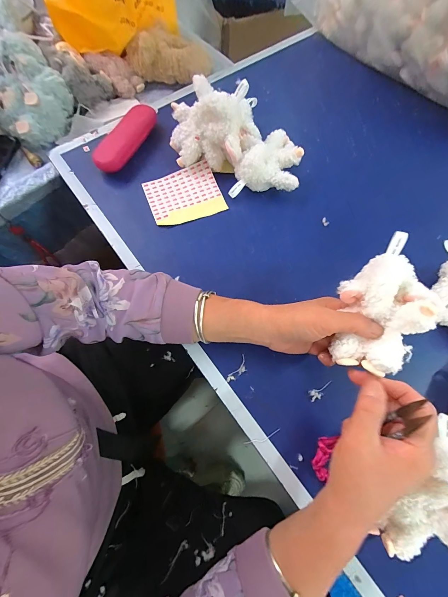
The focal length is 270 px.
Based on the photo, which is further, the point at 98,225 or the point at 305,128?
the point at 305,128

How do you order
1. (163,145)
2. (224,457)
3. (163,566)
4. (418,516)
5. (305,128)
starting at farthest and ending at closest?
(224,457) > (305,128) > (163,145) > (163,566) > (418,516)

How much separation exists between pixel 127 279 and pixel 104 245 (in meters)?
0.364

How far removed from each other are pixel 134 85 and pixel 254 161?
34.9 centimetres

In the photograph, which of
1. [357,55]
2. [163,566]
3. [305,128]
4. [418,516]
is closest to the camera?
[418,516]

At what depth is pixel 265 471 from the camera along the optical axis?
78.3cm

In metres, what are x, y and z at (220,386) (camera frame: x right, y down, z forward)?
(-0.005, 0.116, 0.352)

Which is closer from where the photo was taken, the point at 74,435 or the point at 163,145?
the point at 74,435

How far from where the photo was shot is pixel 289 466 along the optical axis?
32.4 centimetres

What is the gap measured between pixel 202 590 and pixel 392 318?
0.338 m

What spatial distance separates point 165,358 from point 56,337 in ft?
0.571

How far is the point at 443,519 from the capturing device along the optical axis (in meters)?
0.267

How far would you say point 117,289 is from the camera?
326mm

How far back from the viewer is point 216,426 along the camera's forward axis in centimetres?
83.4

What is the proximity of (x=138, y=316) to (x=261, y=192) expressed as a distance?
0.292 m

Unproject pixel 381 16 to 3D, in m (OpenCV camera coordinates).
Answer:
(0.291, -0.521, 0.496)

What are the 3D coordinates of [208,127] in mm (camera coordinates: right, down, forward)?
(-24, -269, 422)

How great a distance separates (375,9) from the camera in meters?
0.501

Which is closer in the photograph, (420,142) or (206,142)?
(206,142)

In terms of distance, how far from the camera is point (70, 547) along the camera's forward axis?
0.239 metres

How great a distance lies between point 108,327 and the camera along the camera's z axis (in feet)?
1.089

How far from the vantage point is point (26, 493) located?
0.218 metres

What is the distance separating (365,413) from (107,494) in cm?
35.3
